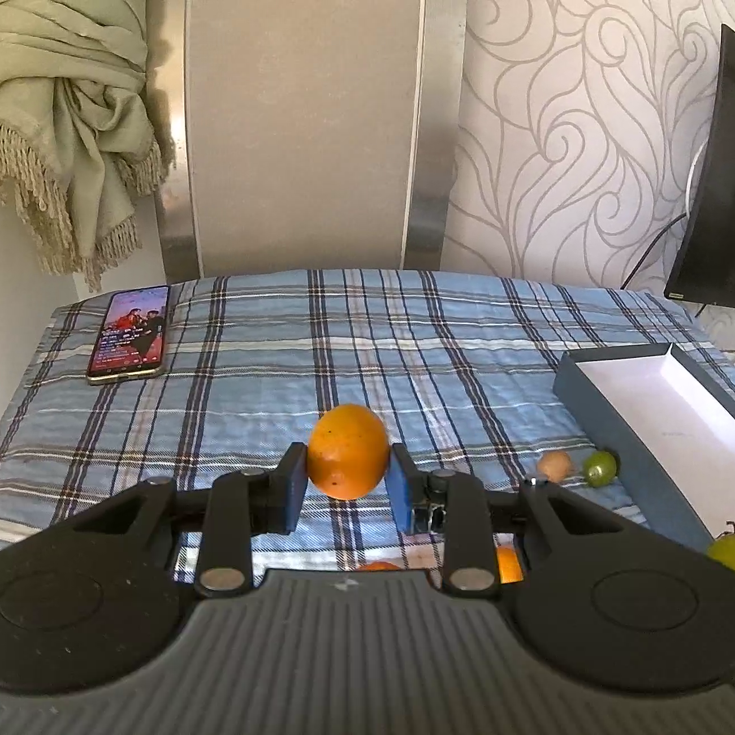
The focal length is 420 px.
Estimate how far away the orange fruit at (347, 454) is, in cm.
14.6
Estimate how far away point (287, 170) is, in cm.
49.7
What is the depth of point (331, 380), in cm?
35.8
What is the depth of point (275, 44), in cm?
39.9
